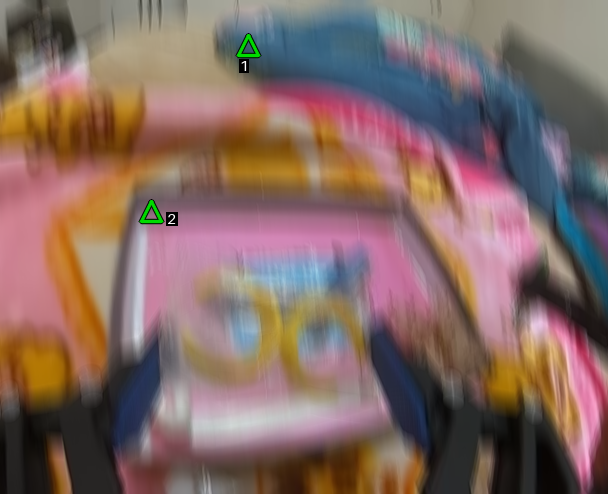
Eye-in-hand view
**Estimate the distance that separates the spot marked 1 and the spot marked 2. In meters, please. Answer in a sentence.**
The spot marked 1 and the spot marked 2 are 0.556 m apart.

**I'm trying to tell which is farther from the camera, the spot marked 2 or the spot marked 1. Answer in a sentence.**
Of the spot marked 2 and the spot marked 1, the one with the larger depth is the spot marked 1.

